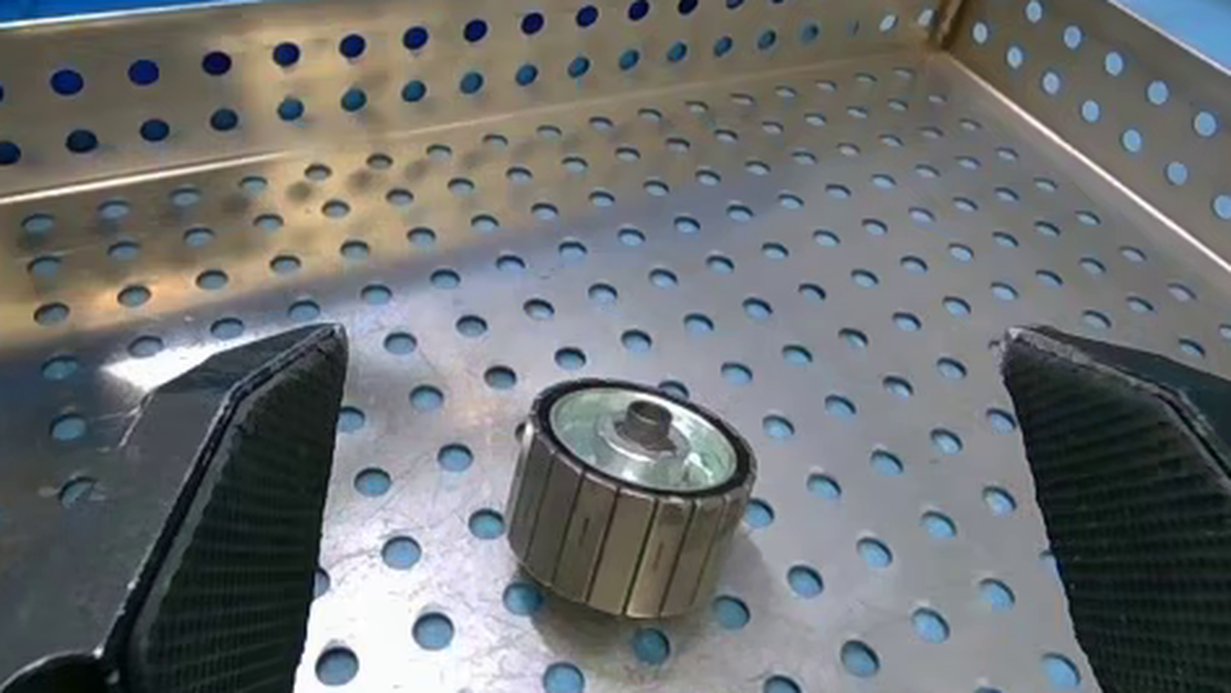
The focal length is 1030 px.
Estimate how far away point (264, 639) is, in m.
0.077
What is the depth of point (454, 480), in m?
0.177
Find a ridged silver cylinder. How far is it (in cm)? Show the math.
Location: (631, 548)
Edge pixels: (518, 459), (730, 539)
Apparent span = √((730 - 518)² + (539 - 459)²) = 227 px
Real span ≈ 3.3 cm
Depth = focal length · real span / apparent span = 1030 · 3.3 / 227 = 15.0 cm
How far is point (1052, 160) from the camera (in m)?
0.275
